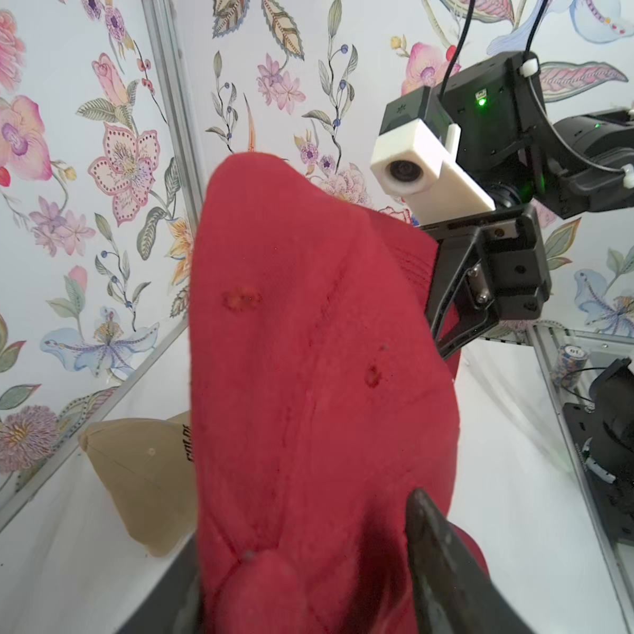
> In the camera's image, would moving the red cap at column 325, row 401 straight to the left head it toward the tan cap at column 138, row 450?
yes
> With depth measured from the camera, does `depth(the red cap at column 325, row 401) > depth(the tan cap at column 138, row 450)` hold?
no
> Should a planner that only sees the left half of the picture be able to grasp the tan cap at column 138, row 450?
yes
